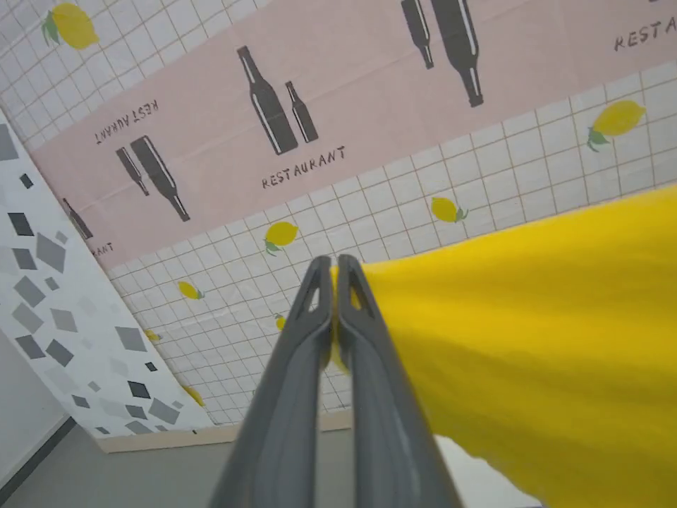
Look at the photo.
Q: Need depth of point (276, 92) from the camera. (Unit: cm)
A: 57.7 cm
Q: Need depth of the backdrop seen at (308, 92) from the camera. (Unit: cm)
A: 57.0 cm
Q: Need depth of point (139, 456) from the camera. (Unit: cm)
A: 110.2 cm
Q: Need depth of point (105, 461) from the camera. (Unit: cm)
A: 114.4 cm
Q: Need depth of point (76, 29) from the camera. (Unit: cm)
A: 57.3 cm
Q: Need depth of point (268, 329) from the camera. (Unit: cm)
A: 79.3 cm
